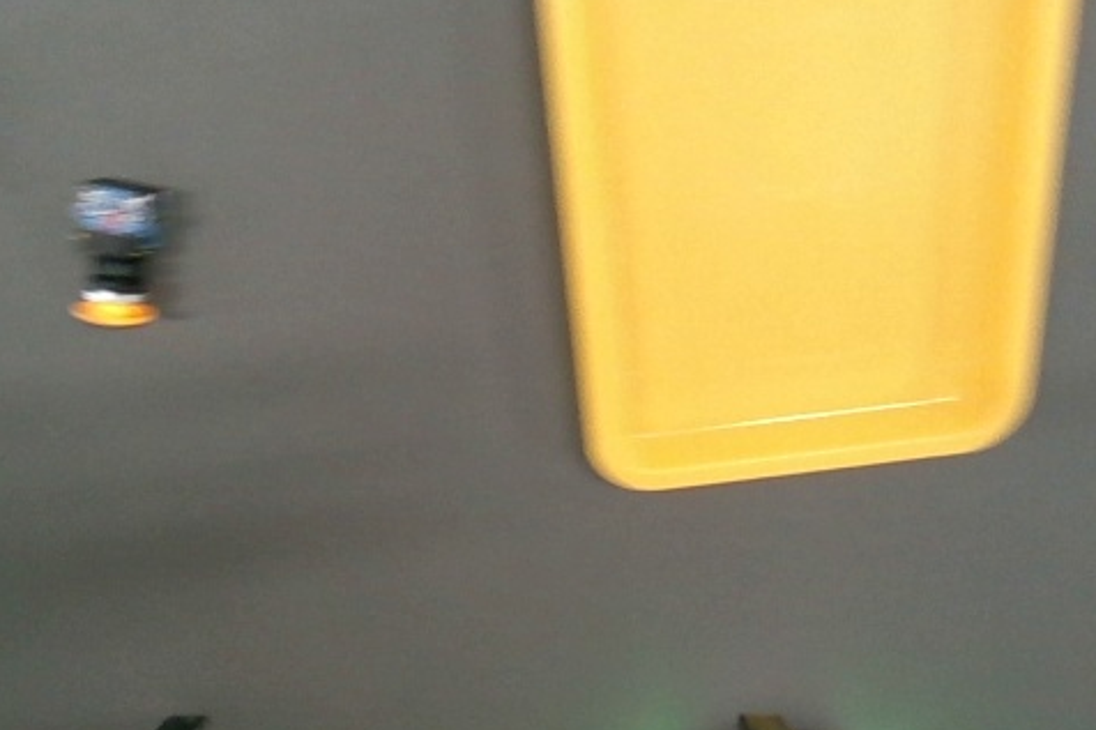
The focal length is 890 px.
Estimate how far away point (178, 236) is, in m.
0.519
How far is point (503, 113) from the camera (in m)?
0.492
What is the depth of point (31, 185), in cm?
50.6
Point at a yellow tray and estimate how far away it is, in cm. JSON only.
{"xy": [804, 74], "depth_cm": 48.3}
